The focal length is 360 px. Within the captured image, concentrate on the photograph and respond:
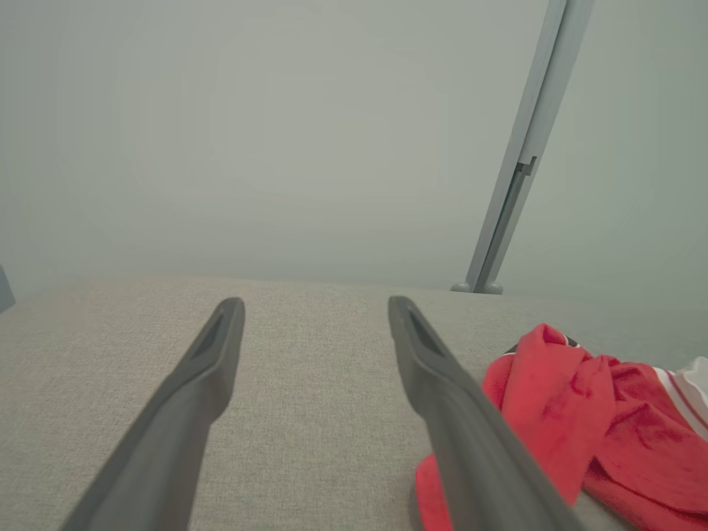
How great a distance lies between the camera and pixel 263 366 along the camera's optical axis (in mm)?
290

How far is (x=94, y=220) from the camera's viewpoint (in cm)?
62.9

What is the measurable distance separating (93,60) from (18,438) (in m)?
0.564

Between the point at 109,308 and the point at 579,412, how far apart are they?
1.345 ft

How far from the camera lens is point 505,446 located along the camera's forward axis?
62 mm

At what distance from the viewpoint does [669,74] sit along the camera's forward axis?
649 millimetres

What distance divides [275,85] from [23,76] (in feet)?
1.292

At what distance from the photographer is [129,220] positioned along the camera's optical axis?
639 millimetres

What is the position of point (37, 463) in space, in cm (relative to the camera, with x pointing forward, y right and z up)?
(19.1, -19.0, -12.0)

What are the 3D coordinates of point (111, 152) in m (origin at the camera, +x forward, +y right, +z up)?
(0.584, -0.411, 0.194)

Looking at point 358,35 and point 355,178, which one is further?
point 355,178

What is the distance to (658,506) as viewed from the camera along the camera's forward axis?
202mm

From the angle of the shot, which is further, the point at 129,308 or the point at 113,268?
the point at 113,268

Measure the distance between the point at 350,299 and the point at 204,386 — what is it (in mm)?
349

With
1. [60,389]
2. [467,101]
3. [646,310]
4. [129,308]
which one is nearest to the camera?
[60,389]

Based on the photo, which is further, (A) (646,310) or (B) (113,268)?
(B) (113,268)

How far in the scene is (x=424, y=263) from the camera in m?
0.762

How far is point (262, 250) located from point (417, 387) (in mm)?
653

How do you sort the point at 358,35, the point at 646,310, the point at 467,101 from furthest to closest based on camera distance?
the point at 467,101 > the point at 358,35 > the point at 646,310

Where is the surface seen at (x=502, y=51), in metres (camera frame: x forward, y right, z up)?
(0.604, 0.237, 0.343)

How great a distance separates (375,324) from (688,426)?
9.51 inches

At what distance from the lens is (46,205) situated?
1.979 feet

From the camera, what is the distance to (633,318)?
464 mm
